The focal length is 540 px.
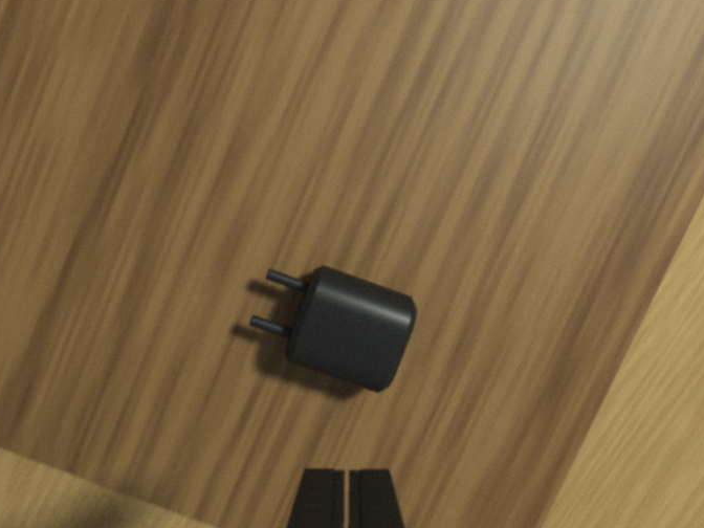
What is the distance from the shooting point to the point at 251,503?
23.1cm

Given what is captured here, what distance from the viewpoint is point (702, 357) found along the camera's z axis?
0.777 feet

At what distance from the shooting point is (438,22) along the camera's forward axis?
8.31 inches

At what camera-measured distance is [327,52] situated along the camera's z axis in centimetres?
21.0

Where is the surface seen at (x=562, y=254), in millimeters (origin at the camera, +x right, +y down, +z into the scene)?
(87, -4, 225)

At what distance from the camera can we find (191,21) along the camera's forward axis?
8.11 inches

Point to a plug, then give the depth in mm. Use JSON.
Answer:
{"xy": [346, 327], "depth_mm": 198}

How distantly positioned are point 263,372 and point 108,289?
70mm

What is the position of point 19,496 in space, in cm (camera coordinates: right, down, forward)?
(-13.9, 9.7, 22.7)

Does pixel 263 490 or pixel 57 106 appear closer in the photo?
pixel 57 106

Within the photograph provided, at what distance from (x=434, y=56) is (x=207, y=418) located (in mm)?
173

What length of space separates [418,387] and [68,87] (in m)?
0.18

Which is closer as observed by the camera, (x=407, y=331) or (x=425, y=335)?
(x=407, y=331)

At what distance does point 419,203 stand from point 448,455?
0.11m

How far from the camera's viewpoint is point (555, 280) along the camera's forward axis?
226mm

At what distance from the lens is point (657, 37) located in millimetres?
217

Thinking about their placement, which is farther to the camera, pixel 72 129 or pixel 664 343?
pixel 664 343

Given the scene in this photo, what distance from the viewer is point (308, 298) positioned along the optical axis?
0.20 m
